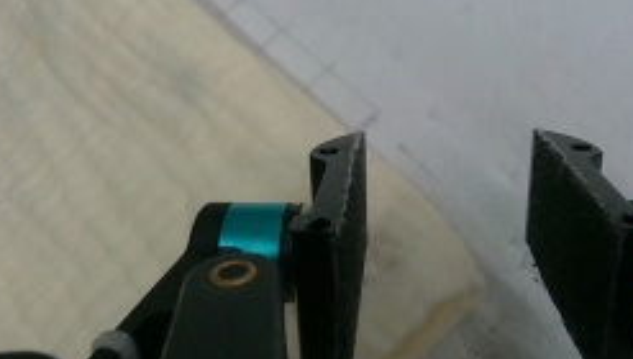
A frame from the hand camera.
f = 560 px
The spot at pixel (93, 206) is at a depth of 15.3cm.
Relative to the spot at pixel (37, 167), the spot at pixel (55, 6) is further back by 2.5cm.
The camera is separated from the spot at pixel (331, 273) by 7.3cm.
